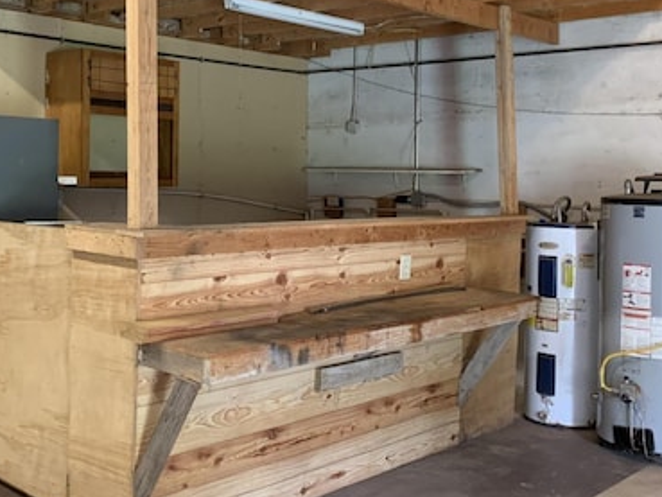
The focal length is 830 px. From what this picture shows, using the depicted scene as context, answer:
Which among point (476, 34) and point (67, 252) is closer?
point (67, 252)

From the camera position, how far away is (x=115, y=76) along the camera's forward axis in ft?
16.5

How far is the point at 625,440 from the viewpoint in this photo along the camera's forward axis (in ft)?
14.3

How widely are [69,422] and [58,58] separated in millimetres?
2537

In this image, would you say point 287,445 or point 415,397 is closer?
point 287,445

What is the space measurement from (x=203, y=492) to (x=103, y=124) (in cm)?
275

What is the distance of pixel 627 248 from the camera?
4.27 m

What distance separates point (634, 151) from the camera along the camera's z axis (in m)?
4.99

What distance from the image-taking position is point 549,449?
4449 mm

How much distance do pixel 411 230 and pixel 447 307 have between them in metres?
0.47

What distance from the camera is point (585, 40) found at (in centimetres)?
514

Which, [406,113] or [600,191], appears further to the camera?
[406,113]

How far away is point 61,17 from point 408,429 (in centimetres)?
320

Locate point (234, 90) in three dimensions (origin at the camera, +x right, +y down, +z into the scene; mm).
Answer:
(-740, -1205, 6238)

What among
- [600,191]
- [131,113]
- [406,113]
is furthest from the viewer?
[406,113]

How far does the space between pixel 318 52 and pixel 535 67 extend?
5.96 ft

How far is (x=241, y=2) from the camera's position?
12.2ft

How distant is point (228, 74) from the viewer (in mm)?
6190

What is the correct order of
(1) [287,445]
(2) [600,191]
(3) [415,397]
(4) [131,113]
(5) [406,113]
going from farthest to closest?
1. (5) [406,113]
2. (2) [600,191]
3. (3) [415,397]
4. (1) [287,445]
5. (4) [131,113]

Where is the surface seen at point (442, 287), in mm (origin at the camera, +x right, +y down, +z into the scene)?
(571, 200, 4323)

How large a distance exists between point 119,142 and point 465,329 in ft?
9.06

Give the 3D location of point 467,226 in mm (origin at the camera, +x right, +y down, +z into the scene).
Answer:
(712, -116, 4380)

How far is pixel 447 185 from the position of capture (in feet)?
19.5
